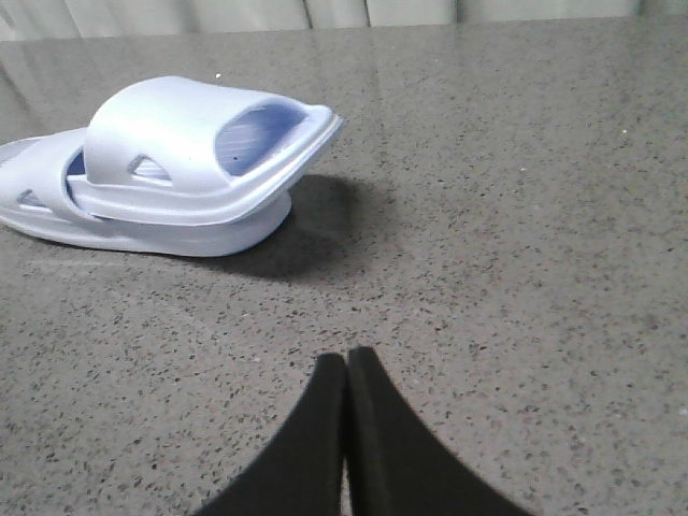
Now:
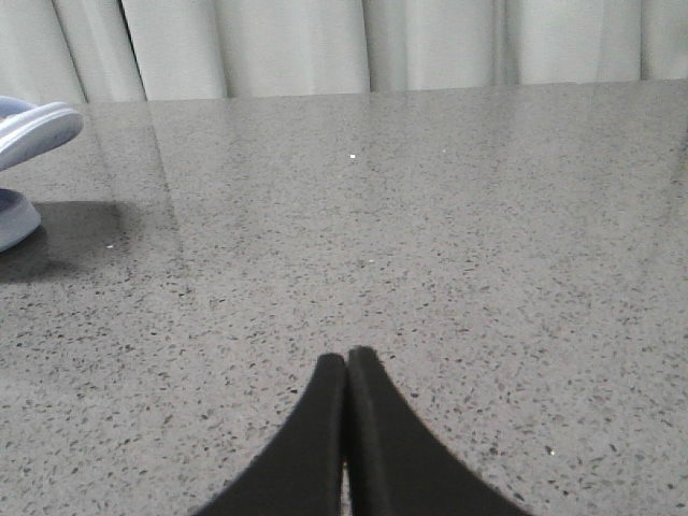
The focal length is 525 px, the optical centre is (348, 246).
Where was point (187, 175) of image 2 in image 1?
[424, 147]
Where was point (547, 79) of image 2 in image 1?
out of view
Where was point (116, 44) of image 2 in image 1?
out of view
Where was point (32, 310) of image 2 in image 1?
[297, 320]
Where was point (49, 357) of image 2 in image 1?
hidden
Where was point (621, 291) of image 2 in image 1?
out of view
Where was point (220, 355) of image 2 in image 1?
[489, 429]
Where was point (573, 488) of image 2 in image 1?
out of view
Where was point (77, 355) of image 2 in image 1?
hidden
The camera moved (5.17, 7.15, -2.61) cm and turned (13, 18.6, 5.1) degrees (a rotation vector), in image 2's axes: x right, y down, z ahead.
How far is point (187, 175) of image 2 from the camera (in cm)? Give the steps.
Match in image 1: (424, 147)
Lens distortion: small
Without the rotation = (424, 147) rotated by (-13, -18.6, -5.1) degrees = (248, 269)
Disparity in y = 269 − 175 = 94 px
Pixels from centre = 269 − 246 = 23 px
Depth = (focal length × move down − pixels from centre × move ahead) / disparity = (525 × 7.15 − 23 × (-2.61)) / 94 = (3753.75 − (-60.03)) / 94 = 3813.78 / 94 = 40.6 cm
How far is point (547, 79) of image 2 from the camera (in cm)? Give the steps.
Match in image 1: out of view, so can't triangulate
Estimated depth ≈ 57.1 cm
